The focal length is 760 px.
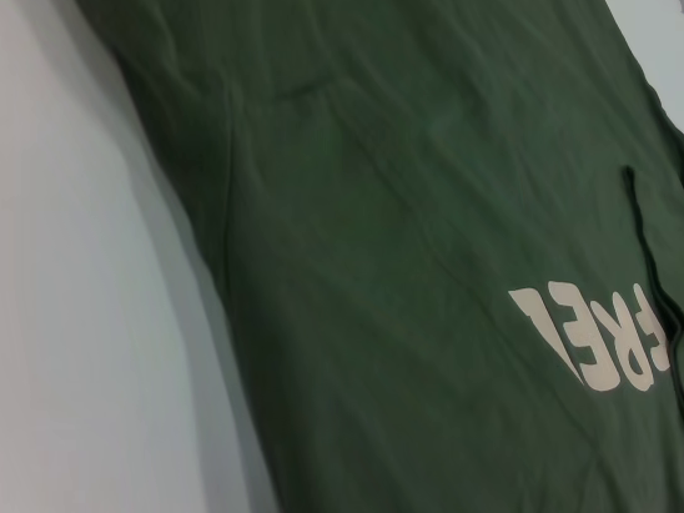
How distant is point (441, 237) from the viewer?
30.1cm

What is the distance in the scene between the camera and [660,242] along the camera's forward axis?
1.529 ft

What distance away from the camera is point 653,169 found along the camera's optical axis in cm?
51.6

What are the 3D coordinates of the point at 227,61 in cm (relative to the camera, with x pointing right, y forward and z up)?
(-3.8, 26.0, 6.6)

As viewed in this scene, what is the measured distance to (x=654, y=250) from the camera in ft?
1.49

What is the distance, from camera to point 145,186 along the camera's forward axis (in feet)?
0.71

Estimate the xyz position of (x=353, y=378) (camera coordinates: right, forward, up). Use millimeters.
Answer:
(3, 223, -36)

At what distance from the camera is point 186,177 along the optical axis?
0.22 metres

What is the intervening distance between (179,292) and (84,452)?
0.170 ft

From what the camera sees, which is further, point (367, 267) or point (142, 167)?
point (367, 267)

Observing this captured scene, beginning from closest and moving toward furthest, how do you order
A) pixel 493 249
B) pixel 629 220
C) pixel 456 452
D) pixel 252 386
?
pixel 252 386 → pixel 456 452 → pixel 493 249 → pixel 629 220

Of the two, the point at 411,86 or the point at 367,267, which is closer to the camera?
the point at 367,267

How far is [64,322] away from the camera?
0.18 meters

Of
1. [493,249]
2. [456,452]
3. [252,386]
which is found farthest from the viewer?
[493,249]

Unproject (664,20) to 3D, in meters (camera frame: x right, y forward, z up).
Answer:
(0.314, 0.751, 0.230)

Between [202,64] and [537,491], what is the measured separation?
0.610 ft

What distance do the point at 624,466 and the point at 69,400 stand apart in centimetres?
24.4

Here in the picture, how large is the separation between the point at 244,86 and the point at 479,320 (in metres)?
0.12

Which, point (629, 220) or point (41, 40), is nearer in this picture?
point (41, 40)

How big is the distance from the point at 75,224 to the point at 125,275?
0.058 feet

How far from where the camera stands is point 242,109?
0.25 m

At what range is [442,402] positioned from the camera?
252 millimetres

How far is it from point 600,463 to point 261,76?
0.669 ft
